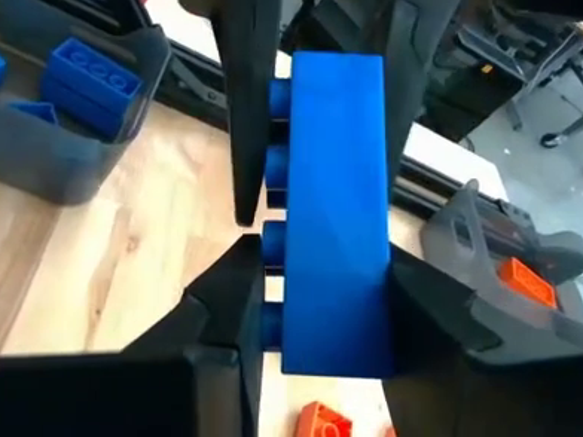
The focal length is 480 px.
Which side of the small blue block seen at (82,67), left or right in the camera view, faces away from the orange block seen at (314,416)? -> left
Moving a pointer leftward across the image, is the blue brick seen at (73,103) reached after the orange block seen at (314,416)? -> yes
After a quarter turn to the right, which edge would the blue brick seen at (73,103) be closer to, the bottom or top? -> top
Which of the blue brick seen at (73,103) or the orange block seen at (314,416) would a wiper moving downward from the image's top border reach sooner? -> the blue brick
